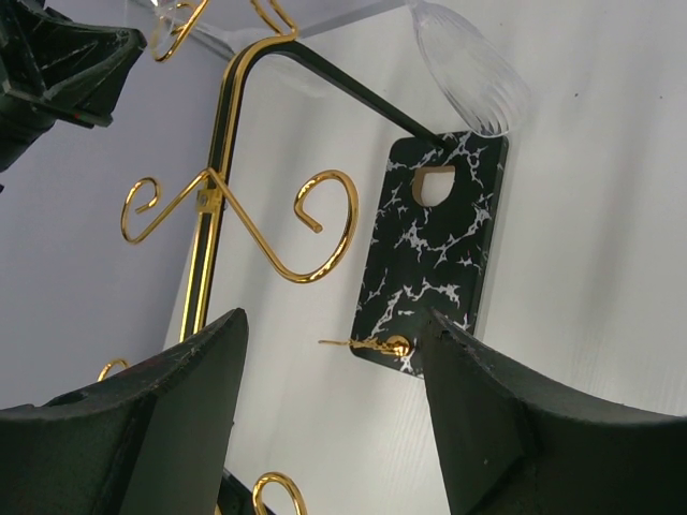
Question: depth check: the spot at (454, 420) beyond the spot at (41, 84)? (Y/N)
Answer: N

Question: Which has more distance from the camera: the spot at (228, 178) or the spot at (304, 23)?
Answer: spot at (304, 23)

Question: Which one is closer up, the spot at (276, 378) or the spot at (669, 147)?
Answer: spot at (669, 147)

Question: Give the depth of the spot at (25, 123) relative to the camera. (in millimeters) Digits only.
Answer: 346

